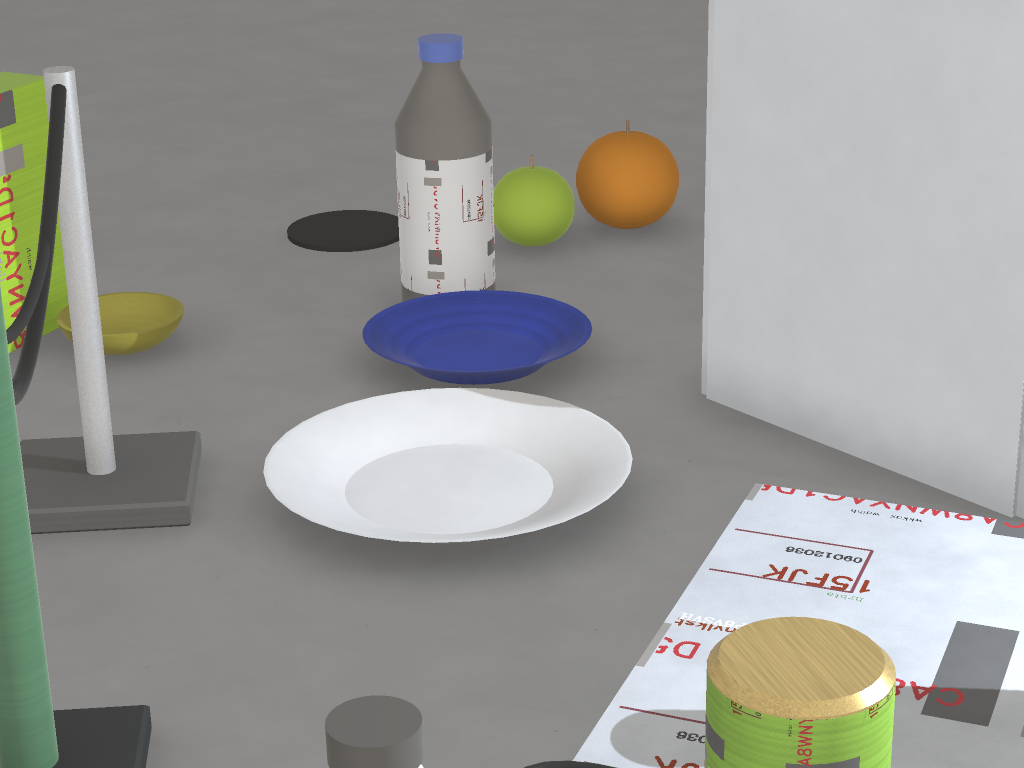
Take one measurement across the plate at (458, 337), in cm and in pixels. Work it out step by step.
Actual size ≈ 14.5 cm
Endpoints: (363, 337), (589, 337)
Size in pixels = 589 − 363 = 226 px
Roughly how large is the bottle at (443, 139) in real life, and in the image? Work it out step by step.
Actual size ≈ 17.3 cm
Endpoints: (439, 33), (449, 291)
Size in pixels = √((449 − 439)² + (291 − 33)²) = 258 px
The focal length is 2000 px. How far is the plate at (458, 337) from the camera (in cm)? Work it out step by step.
Depth = focal length × actual size / size in pixels = 2000 × 14.5 / 226 = 128.3 cm
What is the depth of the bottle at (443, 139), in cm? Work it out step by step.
Depth = focal length × actual size / size in pixels = 2000 × 17.3 / 258 = 134.1 cm
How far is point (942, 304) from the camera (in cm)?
106.9
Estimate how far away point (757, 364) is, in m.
1.189
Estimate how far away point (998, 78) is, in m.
1.003
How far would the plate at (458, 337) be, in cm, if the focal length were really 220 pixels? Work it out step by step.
Depth = focal length × actual size / size in pixels = 220 × 14.5 / 226 = 14.1 cm
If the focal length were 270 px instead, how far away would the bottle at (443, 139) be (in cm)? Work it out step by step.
Depth = focal length × actual size / size in pixels = 270 × 17.3 / 258 = 18.1 cm
